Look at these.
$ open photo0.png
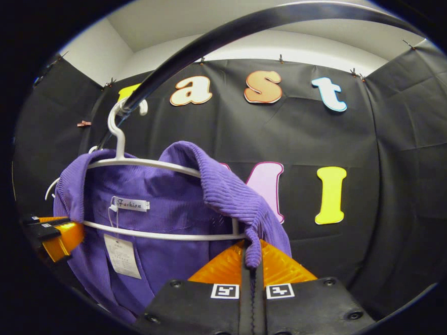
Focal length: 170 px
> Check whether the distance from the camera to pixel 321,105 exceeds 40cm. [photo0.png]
Yes.
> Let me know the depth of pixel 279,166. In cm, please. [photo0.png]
Roughly 65.5cm.
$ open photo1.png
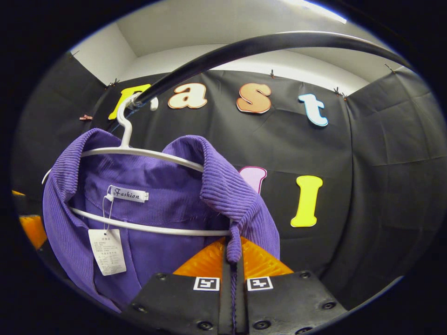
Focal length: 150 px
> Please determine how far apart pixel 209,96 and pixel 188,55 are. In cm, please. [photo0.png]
Roughly 72.7cm.
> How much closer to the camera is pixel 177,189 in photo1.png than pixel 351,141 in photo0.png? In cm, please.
46.3cm.
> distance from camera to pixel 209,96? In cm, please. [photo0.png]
Roughly 74.2cm.
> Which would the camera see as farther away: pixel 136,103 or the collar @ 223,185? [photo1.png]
Pixel 136,103.
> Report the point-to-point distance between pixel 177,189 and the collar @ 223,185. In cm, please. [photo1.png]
Roughly 7.2cm.
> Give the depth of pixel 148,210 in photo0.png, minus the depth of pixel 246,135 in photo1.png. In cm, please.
-52.9cm.
